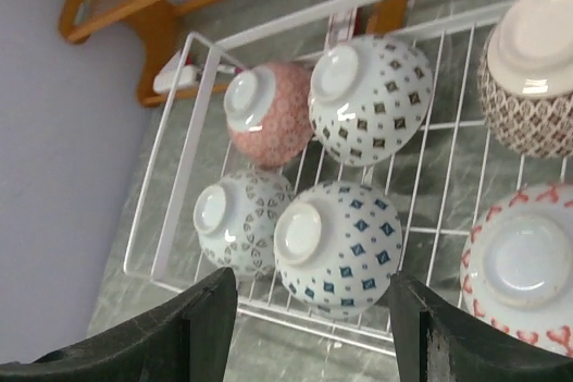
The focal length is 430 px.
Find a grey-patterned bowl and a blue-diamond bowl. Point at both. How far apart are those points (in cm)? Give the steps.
Grey-patterned bowl: at (239, 219), depth: about 38.7 cm
Blue-diamond bowl: at (343, 246), depth: about 30.9 cm
Difference across the image: about 9.3 cm
Depth difference = 38.7 - 30.9 = 7.8 cm
Distance = sqrt(difference across the image^2 + depth difference^2) = sqrt(9.3^2 + 7.8^2) = 12.1 cm
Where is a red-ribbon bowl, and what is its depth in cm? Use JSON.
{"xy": [549, 268], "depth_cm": 21.3}
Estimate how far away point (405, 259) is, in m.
0.378
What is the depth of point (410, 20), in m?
0.433
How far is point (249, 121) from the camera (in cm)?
41.2
